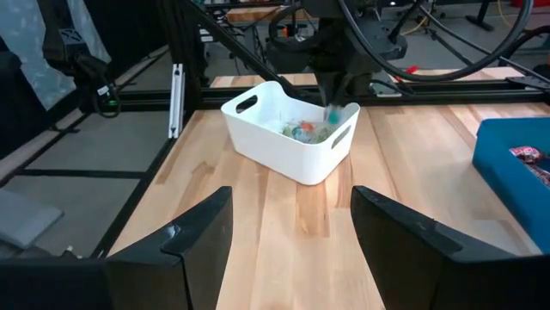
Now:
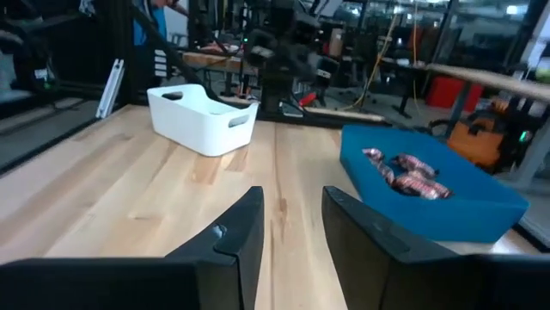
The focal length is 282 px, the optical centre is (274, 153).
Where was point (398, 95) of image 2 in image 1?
[475, 2]
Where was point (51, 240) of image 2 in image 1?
out of view
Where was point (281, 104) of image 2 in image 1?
[372, 84]
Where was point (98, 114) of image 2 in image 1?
[170, 135]
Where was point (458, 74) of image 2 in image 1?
out of view
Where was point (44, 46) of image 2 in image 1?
[98, 61]
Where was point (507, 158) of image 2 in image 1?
out of view
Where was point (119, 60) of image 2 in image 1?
[178, 65]
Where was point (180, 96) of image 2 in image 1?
[254, 102]
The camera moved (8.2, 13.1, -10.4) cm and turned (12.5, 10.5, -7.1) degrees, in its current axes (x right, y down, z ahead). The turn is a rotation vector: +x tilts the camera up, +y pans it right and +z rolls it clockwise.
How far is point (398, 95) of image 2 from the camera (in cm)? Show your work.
Same point in image 1: (475, 2)
Lens distortion: small
With the camera's turn undone = (475, 2) rotated by (-12.5, -10.5, 7.1) degrees = (405, 103)
Shift in y = 103 - 95 = 8 px, too small to triangulate
Estimated depth ≈ 472.6 cm
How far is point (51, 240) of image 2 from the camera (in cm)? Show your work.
Same point in image 1: out of view, so can't triangulate
Estimated depth ≈ 28.4 cm
